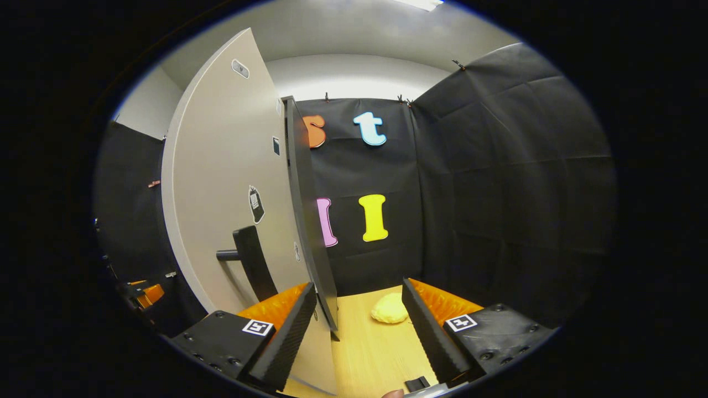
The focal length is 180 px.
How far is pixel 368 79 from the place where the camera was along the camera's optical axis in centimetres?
90.3

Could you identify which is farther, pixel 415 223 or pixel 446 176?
pixel 415 223

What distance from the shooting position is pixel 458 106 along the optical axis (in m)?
0.550

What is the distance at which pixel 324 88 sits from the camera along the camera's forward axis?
857 mm

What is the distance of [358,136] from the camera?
33.59 inches

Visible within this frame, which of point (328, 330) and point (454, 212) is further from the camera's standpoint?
point (454, 212)

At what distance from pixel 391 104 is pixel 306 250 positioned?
101.4cm

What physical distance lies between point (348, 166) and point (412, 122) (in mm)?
490

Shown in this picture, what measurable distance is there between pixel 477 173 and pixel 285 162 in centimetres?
64.8

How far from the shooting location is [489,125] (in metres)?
0.434

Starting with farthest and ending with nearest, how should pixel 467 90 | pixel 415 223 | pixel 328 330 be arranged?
pixel 415 223 > pixel 467 90 > pixel 328 330

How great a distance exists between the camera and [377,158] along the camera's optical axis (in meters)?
0.869

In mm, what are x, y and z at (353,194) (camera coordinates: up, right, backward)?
(46, -7, -850)

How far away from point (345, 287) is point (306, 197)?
68.6 cm

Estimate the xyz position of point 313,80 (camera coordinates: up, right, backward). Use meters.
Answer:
(0.892, -0.266, -0.858)

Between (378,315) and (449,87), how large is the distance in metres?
1.078

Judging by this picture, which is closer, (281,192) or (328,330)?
(281,192)

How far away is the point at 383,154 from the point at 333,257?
641 mm

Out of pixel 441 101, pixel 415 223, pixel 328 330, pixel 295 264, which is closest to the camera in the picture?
pixel 295 264

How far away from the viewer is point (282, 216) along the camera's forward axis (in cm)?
27.5

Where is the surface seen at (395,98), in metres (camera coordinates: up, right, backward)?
(0.759, 0.257, -0.921)

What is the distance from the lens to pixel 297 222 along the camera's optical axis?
34.5cm

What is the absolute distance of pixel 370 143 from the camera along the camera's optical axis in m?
0.859
